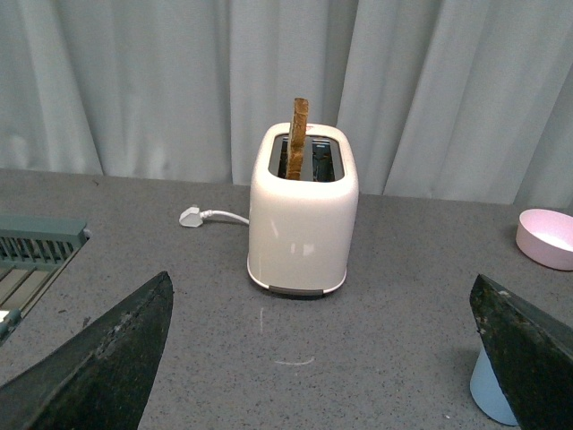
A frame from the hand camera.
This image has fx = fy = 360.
the spot at (14, 161) compared to the spot at (389, 342), nearer: The spot at (389, 342).
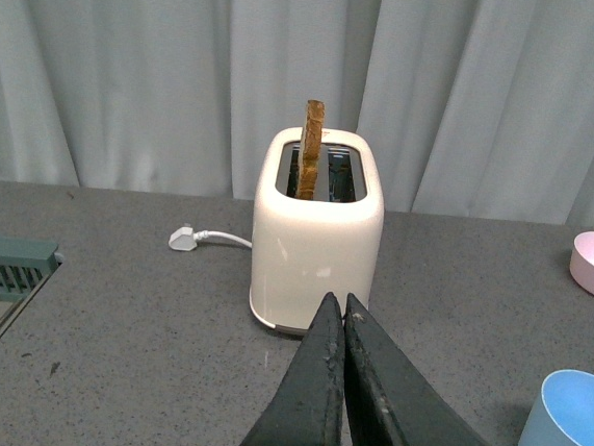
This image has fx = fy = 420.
the spot at (372, 376) compared to the spot at (162, 107), nearer: The spot at (372, 376).
